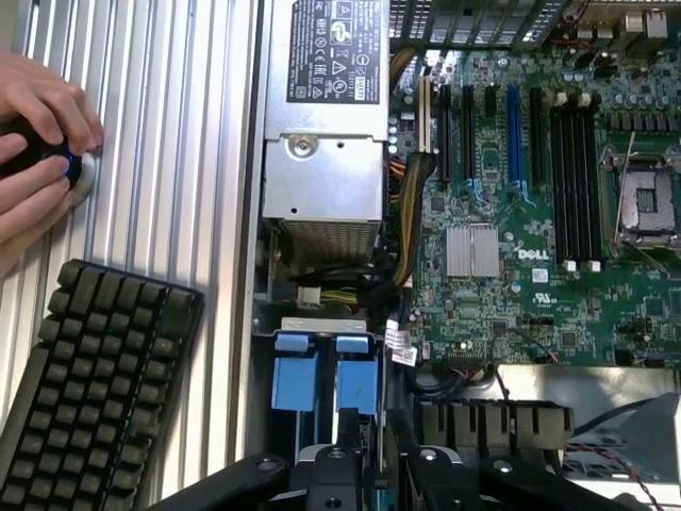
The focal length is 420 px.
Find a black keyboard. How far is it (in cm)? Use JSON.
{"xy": [81, 439], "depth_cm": 33.0}
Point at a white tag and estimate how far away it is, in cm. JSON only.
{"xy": [405, 357], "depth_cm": 29.3}
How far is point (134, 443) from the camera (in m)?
0.332
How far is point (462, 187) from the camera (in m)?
0.366
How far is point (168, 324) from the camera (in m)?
0.349
